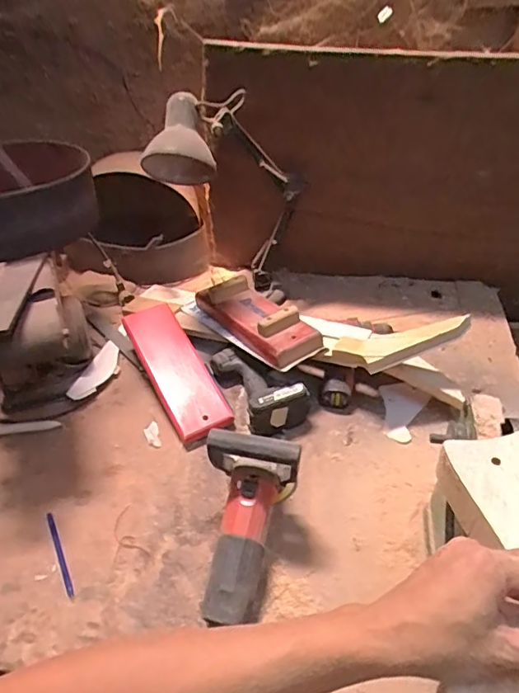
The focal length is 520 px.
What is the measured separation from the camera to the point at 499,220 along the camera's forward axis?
1.044 metres

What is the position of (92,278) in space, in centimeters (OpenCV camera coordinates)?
(-39.0, -15.9, 120.7)

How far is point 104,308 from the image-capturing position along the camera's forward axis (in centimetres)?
112.9

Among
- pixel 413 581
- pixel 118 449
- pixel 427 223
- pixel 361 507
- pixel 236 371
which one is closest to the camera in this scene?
pixel 413 581

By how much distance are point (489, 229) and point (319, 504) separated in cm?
67.4

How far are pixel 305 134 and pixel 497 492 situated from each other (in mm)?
723

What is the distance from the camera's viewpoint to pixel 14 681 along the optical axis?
29.4 cm

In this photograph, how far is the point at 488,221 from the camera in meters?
1.051

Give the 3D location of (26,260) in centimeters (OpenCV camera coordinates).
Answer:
(-35.3, -13.1, 78.3)

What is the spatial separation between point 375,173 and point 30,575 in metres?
0.876

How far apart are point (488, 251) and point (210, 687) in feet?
3.420

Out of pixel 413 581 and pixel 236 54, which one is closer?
pixel 413 581

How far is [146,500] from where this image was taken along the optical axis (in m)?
0.791

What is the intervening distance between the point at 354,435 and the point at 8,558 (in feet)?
1.809

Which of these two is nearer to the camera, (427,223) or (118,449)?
(118,449)

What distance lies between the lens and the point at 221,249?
48.16 inches

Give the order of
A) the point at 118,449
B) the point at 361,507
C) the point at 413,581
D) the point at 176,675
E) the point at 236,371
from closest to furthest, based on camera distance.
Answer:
the point at 176,675 → the point at 413,581 → the point at 361,507 → the point at 118,449 → the point at 236,371

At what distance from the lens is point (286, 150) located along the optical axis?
0.958 metres

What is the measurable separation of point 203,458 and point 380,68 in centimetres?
69.0

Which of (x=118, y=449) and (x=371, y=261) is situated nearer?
(x=118, y=449)

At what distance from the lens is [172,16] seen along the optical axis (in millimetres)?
896

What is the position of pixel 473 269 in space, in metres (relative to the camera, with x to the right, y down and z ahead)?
(0.479, -0.172, 1.156)

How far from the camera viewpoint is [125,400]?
945 millimetres
